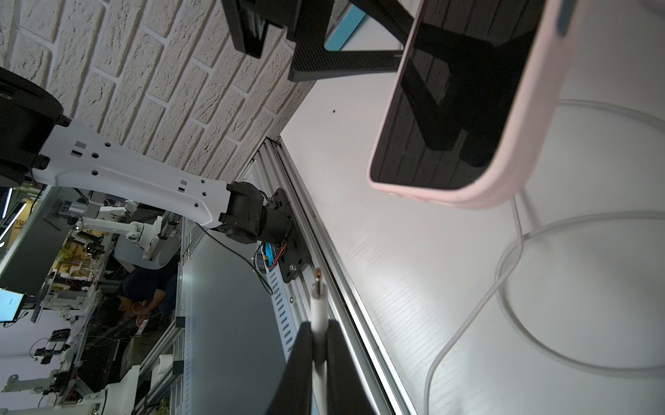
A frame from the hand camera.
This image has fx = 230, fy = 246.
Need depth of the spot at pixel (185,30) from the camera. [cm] 48.2
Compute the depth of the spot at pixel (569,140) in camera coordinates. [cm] 22.1
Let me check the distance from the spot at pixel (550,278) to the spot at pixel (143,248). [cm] 156.4
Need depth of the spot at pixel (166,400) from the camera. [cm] 64.4
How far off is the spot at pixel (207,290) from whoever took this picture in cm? 67.2
